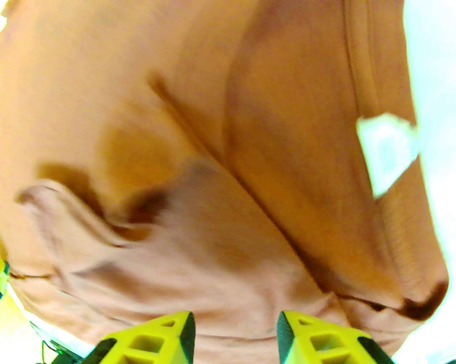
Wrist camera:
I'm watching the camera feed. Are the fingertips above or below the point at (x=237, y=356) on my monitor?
In the picture, the fingertips are above the point at (x=237, y=356).

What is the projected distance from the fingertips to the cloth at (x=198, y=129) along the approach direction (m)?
Close to 0.038 m.

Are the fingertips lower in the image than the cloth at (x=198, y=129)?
Yes.

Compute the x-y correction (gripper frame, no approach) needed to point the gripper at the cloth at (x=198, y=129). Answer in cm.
To center the cloth at (x=198, y=129) on the tool axis, the gripper moves 1.5 cm to the left and 6.5 cm up.

